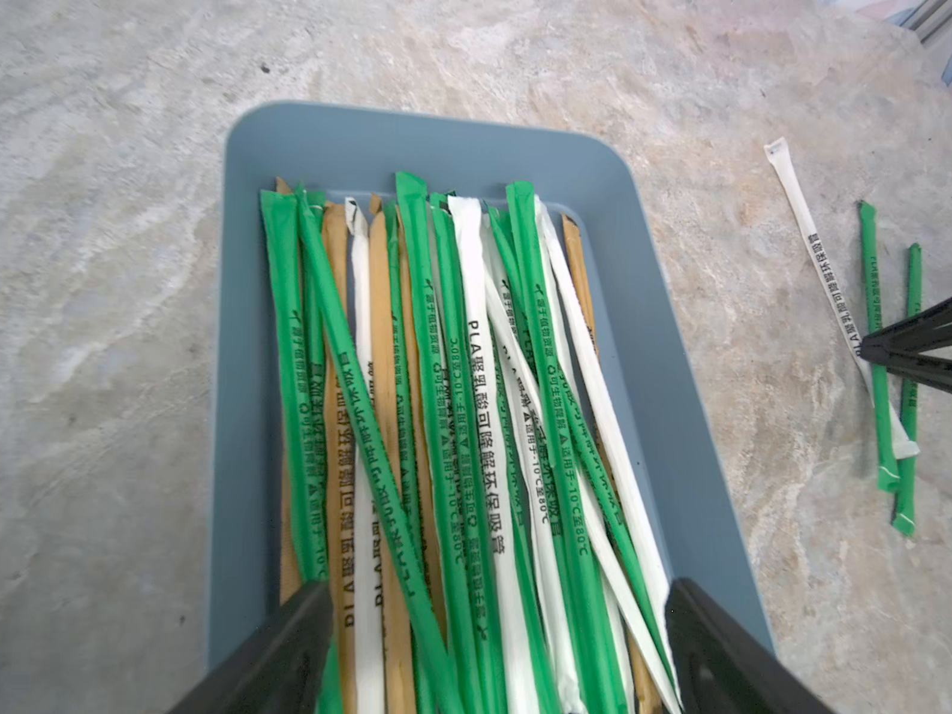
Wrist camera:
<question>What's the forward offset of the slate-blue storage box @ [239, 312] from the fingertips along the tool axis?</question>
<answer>About 3.1 inches, forward only.</answer>
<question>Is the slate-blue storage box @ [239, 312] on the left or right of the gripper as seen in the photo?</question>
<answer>Pretty sure it's left.</answer>
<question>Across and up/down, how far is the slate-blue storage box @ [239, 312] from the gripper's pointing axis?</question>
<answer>The gripper should go 3.8 inches to the left and 1.5 inches up.</answer>
